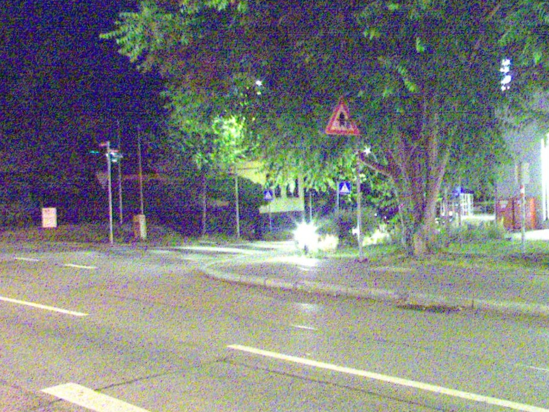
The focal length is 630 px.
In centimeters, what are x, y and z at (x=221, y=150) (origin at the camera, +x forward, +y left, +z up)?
(3183, 250, 264)

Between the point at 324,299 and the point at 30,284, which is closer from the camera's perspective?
the point at 324,299

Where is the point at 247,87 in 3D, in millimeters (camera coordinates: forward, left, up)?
(11868, 456, 2116)

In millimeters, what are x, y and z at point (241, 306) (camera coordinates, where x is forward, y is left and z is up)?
(9039, 428, -1376)

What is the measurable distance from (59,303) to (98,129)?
25.3 m

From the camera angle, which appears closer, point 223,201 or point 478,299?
point 478,299

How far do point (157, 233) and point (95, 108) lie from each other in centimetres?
804

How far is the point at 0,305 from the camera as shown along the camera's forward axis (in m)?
10.1

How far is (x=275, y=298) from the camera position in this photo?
9664 millimetres

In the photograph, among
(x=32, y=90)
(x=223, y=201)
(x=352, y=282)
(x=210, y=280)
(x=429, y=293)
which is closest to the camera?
(x=429, y=293)

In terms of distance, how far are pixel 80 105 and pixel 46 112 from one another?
1.72m

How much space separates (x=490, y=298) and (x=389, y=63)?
3.63m

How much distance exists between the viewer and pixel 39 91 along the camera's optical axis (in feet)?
109

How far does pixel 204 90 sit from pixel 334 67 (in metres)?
2.44

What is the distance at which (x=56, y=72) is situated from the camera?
34330mm

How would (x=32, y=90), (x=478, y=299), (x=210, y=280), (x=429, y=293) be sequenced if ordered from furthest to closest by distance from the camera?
1. (x=32, y=90)
2. (x=210, y=280)
3. (x=429, y=293)
4. (x=478, y=299)

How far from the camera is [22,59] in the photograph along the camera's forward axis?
36515 mm

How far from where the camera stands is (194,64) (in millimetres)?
11589

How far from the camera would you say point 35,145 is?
112 feet

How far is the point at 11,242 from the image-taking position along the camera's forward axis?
29.3 m

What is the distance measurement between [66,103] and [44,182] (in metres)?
3.94

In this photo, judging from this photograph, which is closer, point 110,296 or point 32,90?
point 110,296

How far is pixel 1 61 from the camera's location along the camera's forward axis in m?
31.6
